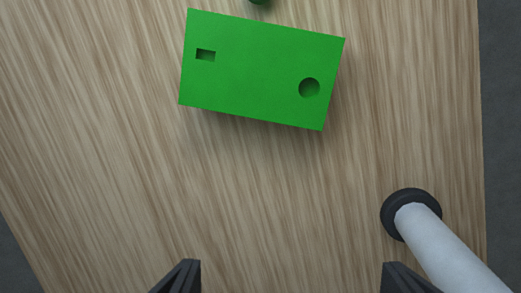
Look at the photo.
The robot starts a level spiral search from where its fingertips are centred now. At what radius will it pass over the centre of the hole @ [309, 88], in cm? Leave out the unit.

4.3

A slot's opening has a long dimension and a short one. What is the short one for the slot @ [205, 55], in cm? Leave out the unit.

1.3

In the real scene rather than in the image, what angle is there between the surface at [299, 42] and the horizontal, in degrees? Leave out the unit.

0

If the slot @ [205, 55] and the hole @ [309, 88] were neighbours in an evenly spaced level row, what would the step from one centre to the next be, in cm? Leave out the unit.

13.0

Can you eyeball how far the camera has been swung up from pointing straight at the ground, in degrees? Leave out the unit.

18

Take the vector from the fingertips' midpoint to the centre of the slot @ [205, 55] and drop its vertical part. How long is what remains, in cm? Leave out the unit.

11.0

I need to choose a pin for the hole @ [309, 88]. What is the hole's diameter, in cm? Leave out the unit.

2.6

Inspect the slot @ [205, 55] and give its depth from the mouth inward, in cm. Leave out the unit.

1.2

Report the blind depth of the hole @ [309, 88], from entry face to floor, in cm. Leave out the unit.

1.7

